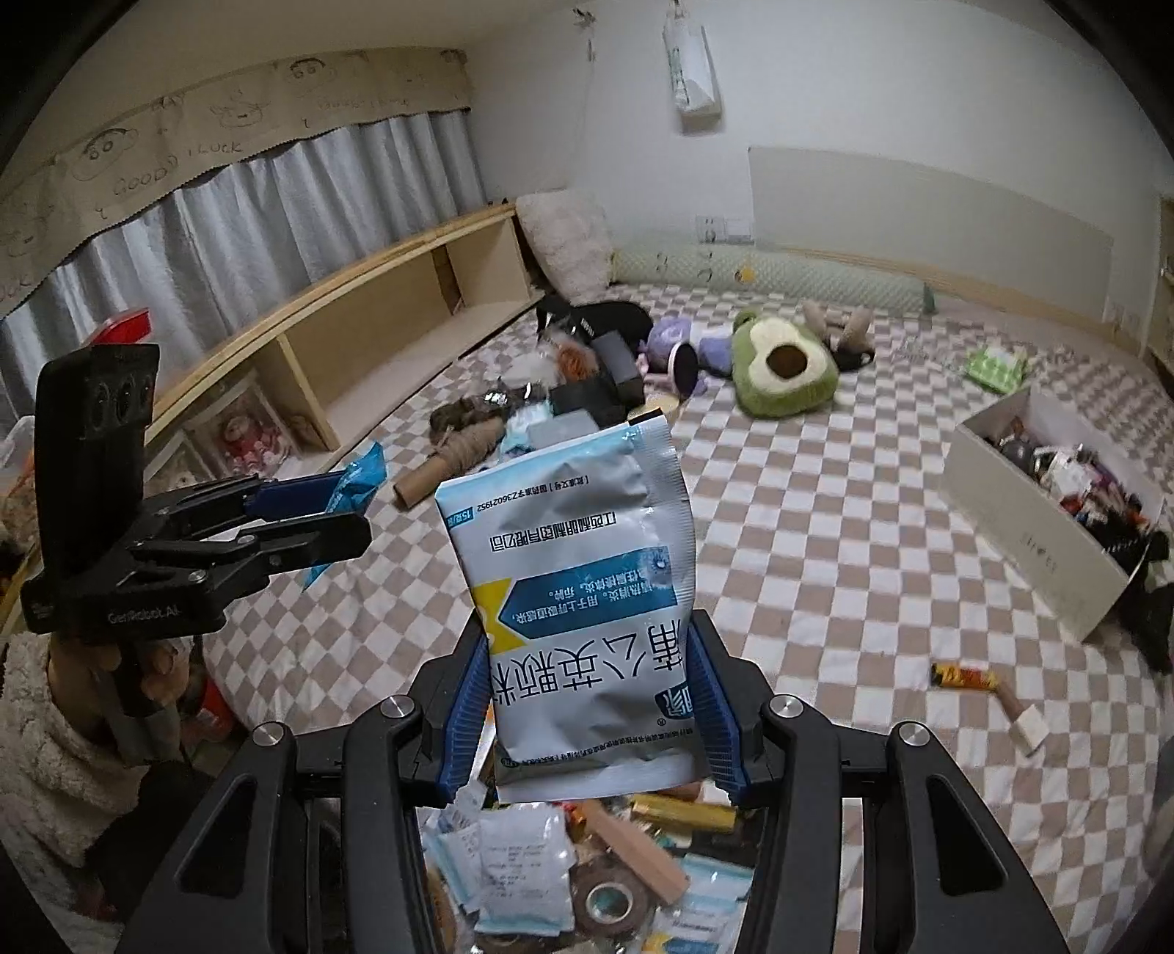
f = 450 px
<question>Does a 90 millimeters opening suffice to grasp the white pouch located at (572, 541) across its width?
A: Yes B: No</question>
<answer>A</answer>
